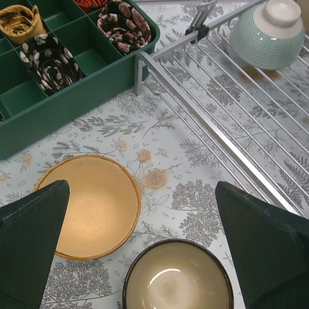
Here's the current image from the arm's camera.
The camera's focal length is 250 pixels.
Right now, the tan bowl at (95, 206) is 135 mm from the gripper tips.
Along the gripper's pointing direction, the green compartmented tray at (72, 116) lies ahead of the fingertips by 201 mm.
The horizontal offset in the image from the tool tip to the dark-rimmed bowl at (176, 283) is 41 mm to the right.
